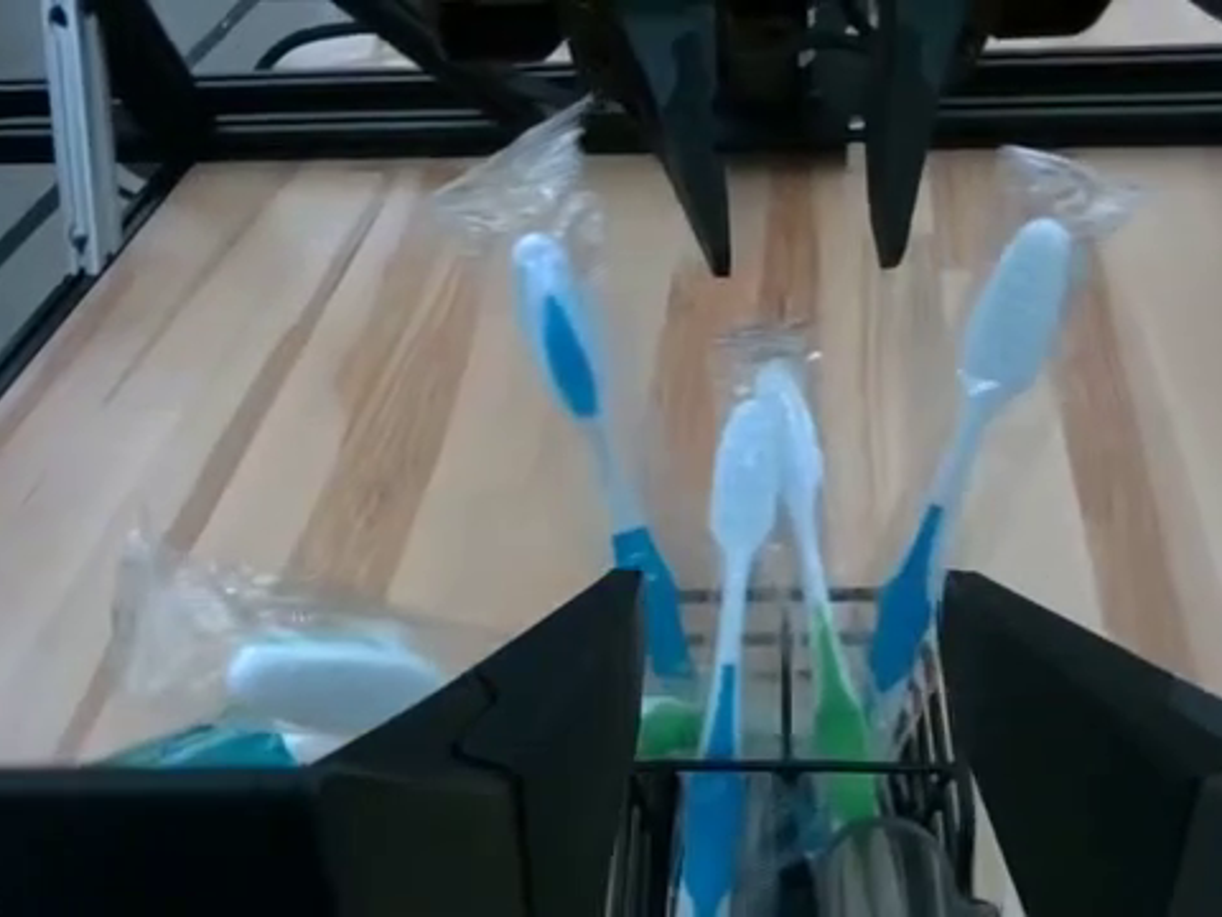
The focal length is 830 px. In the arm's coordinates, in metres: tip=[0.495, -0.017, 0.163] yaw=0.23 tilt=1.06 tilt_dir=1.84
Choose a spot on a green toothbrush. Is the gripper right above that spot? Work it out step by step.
Green toothbrush: pixel (843, 737)
Spot straight below the gripper: (793, 797)
Error right in the picture ≈ 0.011 m
Error up in the picture ≈ 0.011 m
Picture right, in the arm's axes = (cos(yaw), sin(yaw)) = (cos(0.23), sin(0.23)) = (0.974, 0.228)
Picture up, in the arm's axes = (-sin(yaw), cos(yaw)) = (-0.228, 0.974)
Move = error right × picture right + error up × picture up = 0.011 × (0.974, 0.228) + 0.011 × (-0.228, 0.974) = (0.008, 0.013) m
Target = tip + move = (0.495, -0.017) + (0.008, 0.013) = (0.503, -0.004) m
Distance to move = √(0.008² + 0.013²) = 0.015 m
Lined up (within 0.02 m)? 0.015 < 0.02, so yes
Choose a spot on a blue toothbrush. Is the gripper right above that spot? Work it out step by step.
Blue toothbrush: pixel (1011, 329)
Spot straight below the gripper: (793, 797)
Error right in the picture ≈ 0.038 m
Error up in the picture ≈ 0.049 m
Picture right, in the arm's axes = (cos(yaw), sin(yaw)) = (cos(0.23), sin(0.23)) = (0.974, 0.228)
Picture up, in the arm's axes = (-sin(yaw), cos(yaw)) = (-0.228, 0.974)
Move = error right × picture right + error up × picture up = 0.038 × (0.974, 0.228) + 0.049 × (-0.228, 0.974) = (0.026, 0.056) m
Target = tip + move = (0.495, -0.017) + (0.026, 0.056) = (0.521, 0.039) m
Distance to move = √(0.026² + 0.056²) = 0.062 m
Lined up (within 0.02 m)? 0.062 ≥ 0.02, so no
